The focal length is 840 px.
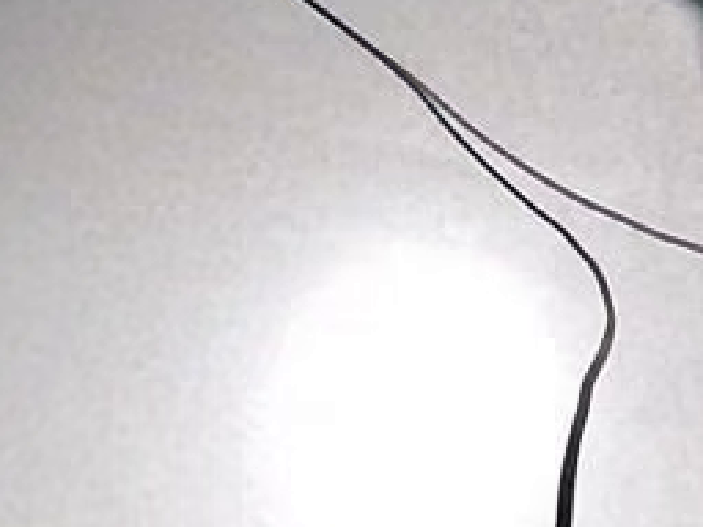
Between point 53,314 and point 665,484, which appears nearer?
point 665,484

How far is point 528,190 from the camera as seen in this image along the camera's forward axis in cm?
62.0

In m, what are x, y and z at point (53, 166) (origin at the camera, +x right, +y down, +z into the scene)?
(-0.268, -0.091, 0.784)

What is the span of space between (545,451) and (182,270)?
12.99 inches

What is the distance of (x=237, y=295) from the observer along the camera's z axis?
69.3cm

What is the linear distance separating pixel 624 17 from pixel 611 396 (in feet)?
0.913

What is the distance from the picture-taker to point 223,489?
66.9cm

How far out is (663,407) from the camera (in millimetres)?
555

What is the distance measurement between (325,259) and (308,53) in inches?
7.03

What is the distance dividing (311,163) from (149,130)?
16.1 cm

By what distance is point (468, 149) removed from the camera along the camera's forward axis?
0.640m

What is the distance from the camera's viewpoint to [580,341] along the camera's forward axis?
585mm

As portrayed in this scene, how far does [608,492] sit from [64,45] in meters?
0.614

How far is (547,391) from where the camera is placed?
1.930 ft

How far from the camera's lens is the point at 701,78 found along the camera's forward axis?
0.580 meters

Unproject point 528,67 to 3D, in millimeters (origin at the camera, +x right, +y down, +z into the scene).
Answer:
(137, -153, 633)

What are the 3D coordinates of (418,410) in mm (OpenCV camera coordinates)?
(50, 106, 621)

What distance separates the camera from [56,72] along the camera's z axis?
800 mm

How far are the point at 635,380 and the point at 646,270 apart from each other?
76 mm
